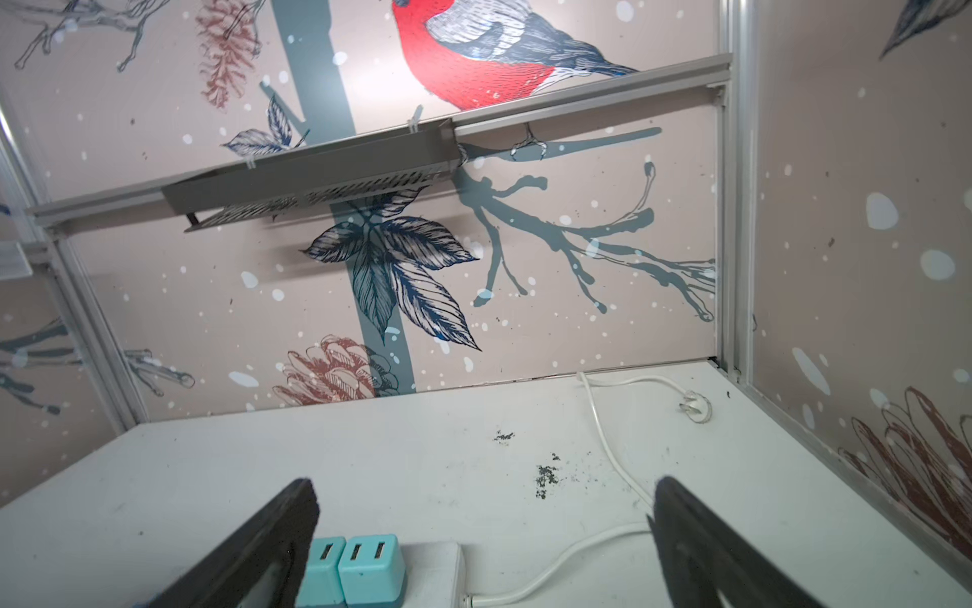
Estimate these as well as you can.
(1) sideways and vertical correction to aim the gripper at the teal plug at <372, 562>?
Solution: 8.0 centimeters to the left, then 18.6 centimeters down
(2) How far in front of the end effector tip, along its axis, is the teal plug at <372, 562>?
Solution: 8.1 centimeters
